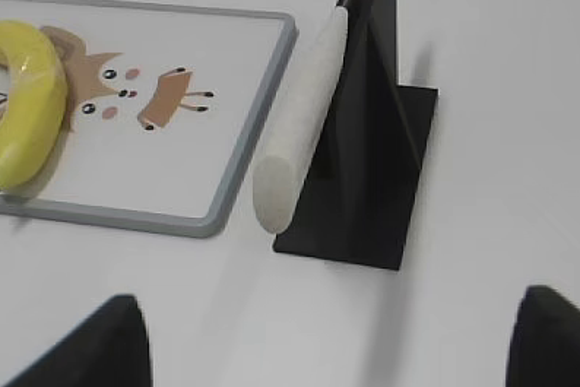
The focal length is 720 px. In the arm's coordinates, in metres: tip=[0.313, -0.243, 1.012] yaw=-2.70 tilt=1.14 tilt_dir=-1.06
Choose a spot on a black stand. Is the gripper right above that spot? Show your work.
Black stand: at (373, 168)
Where the gripper would land: below the image
Offset right in the image: about 0.001 m
Offset up in the image: about 0.242 m
Image right, in the arm's axes = (cos(yaw), sin(yaw)) = (cos(-2.70), sin(-2.70)) = (-0.904, -0.427)
Image up, in the arm's axes = (-sin(yaw), cos(yaw)) = (0.427, -0.904)
Move = offset right * image right + offset up * image up = 0.001 * (-0.904, -0.427) + 0.242 * (0.427, -0.904) = (0.102, -0.219) m
Goal = tip + move = (0.313, -0.243) + (0.102, -0.219) = (0.415, -0.462) m
Distance to move = sqrt(0.102^2 + (-0.219)^2) = 0.242 m
Lined up (within 0.02 m)? 0.242 >= 0.02, so no
